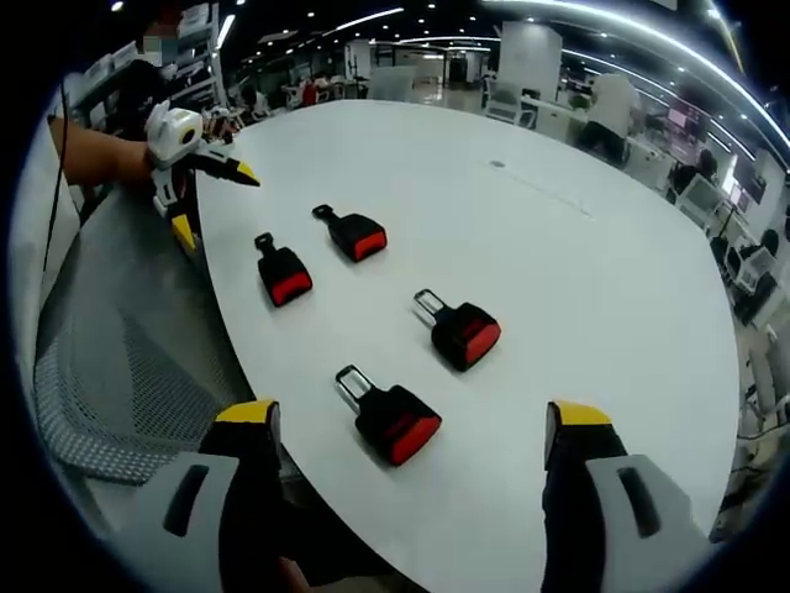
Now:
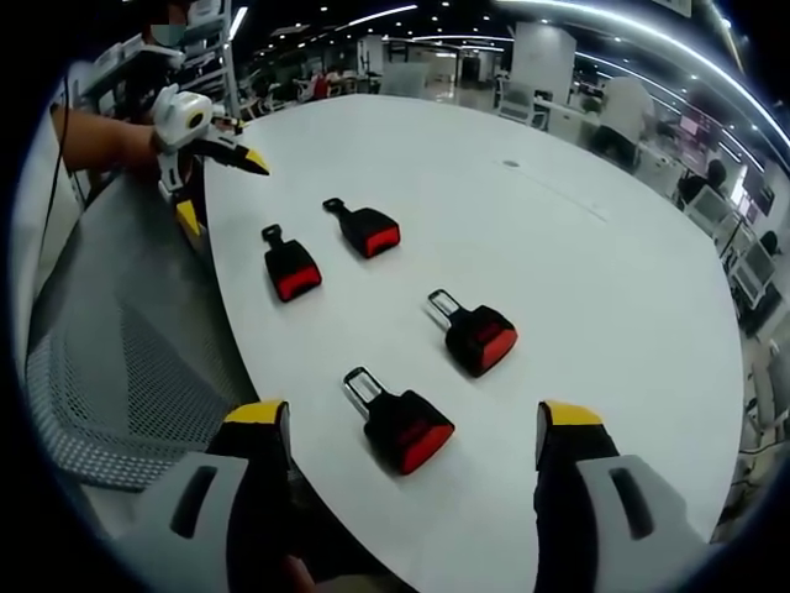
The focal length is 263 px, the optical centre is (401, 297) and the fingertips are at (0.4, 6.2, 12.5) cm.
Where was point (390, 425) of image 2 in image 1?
[380, 419]
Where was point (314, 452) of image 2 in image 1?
[309, 447]
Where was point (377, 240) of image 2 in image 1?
[364, 244]
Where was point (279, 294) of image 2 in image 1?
[272, 299]
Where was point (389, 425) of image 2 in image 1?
[378, 419]
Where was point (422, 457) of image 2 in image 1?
[412, 449]
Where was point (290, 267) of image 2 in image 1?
[282, 273]
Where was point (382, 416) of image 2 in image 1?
[371, 411]
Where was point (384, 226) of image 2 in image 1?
[371, 231]
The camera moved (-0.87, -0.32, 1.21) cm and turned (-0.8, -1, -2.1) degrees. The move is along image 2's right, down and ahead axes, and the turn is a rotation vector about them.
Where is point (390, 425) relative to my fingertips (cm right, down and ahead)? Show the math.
Same point in image 1: (380, 419)
Lens distortion: too large to triangulate
Estimated depth: about 16.8 cm
Right of the camera: about -0.8 cm
Down from the camera: about 8.9 cm
Offset = (right, down, depth) - fingertips = (-0.8, 8.9, 16.8) - (0.4, 6.2, 12.5) = (-1.2, 2.7, 4.3) cm
Would closing now pinch that exact spot? no
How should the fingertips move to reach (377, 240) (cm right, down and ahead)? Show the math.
Same point in image 1: (364, 244)
Lens distortion: small
Without the rotation = (364, 244) rotated by (0.8, 1, 2.1) degrees = (371, 239)
Disparity in x = 371 - 377 = -6 px, too small to triangulate
Estimated depth: about 29.7 cm
Right of the camera: about -2.8 cm
Down from the camera: about -6.6 cm
Offset = (right, down, depth) - fingertips = (-2.8, -6.6, 29.7) - (0.4, 6.2, 12.5) = (-3.2, -12.8, 17.2) cm
Would closing now pinch that exact spot? no
